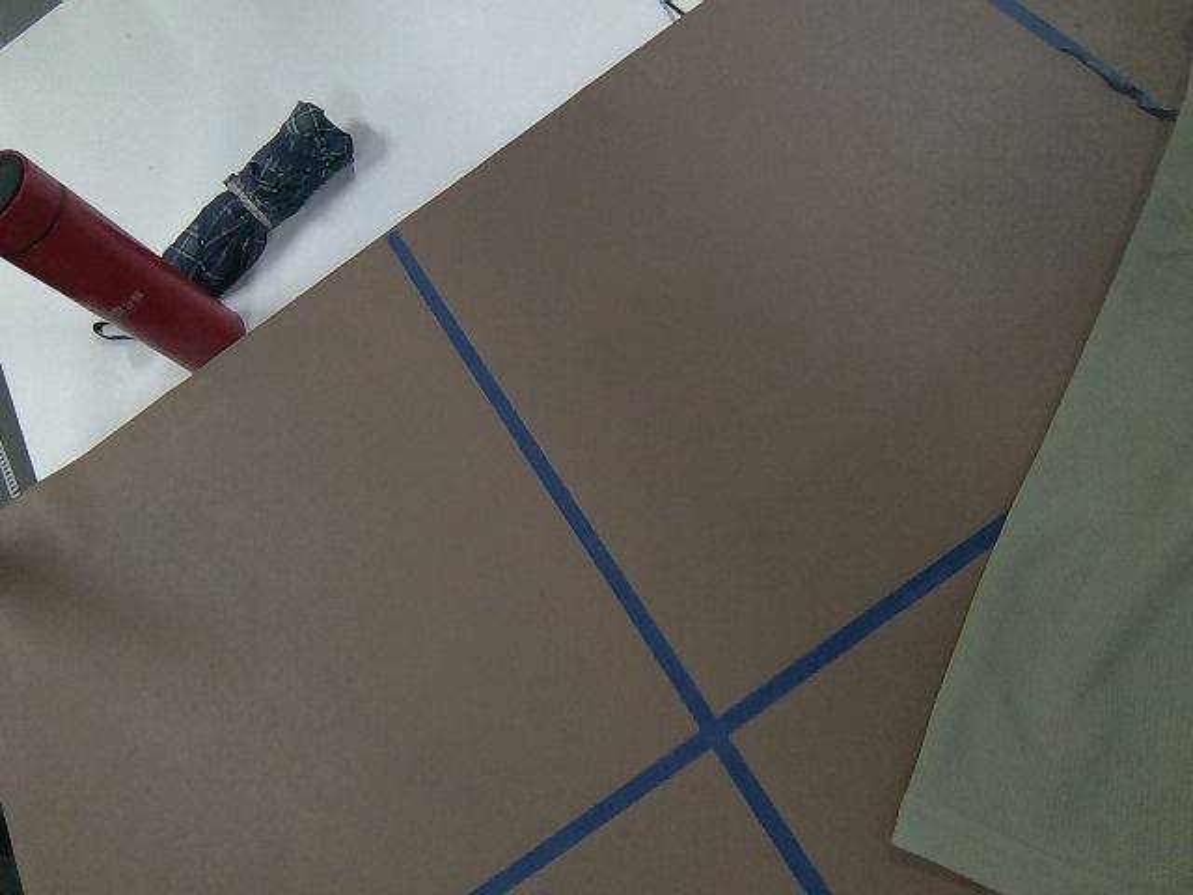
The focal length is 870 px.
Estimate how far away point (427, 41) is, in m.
0.818
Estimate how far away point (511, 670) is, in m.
0.479
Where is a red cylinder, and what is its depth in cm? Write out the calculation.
Pixel: (56, 237)
Opposite edges: (78, 302), (127, 236)
Size in pixels = sqrt((127 - 78)^2 + (302 - 236)^2) = 82 px
True size ≈ 6.1 cm
Distance = focal length * true size / size in pixels = 870 * 6.1 / 82 = 64.7 cm
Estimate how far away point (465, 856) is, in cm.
45.1
